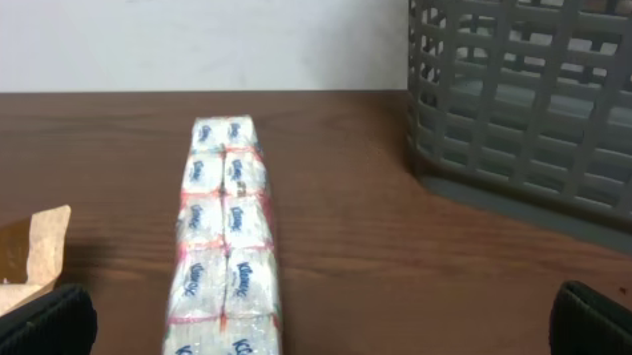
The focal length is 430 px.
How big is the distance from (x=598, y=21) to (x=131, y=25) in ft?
1.708

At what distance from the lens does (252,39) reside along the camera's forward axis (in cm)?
57.4

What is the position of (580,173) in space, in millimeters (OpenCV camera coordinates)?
(198, -3, 330)

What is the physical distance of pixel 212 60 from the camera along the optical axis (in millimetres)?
587

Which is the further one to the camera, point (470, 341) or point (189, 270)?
point (470, 341)

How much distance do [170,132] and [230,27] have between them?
0.168 m

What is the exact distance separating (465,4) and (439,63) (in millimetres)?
49

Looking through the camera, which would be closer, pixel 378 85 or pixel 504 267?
pixel 504 267

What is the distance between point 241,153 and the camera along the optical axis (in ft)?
1.105

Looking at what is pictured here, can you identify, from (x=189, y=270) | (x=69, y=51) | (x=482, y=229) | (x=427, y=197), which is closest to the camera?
(x=189, y=270)

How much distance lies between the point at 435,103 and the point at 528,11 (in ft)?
0.364

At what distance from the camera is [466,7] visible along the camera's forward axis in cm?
29.9

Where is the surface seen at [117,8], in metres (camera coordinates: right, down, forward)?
(-0.259, -0.220, 0.541)

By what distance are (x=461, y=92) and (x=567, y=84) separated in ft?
0.237

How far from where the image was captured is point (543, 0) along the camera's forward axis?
0.283 m

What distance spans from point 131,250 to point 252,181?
0.399ft

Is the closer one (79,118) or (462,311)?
(462,311)

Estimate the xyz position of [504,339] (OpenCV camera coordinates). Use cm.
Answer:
(12.2, 10.5, 28.9)

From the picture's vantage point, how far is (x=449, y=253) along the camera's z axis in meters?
0.353

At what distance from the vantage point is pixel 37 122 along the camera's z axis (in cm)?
51.9

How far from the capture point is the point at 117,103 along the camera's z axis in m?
0.572

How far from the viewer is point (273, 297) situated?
225 millimetres

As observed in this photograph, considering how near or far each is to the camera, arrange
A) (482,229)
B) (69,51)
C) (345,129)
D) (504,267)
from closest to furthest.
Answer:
1. (504,267)
2. (482,229)
3. (345,129)
4. (69,51)
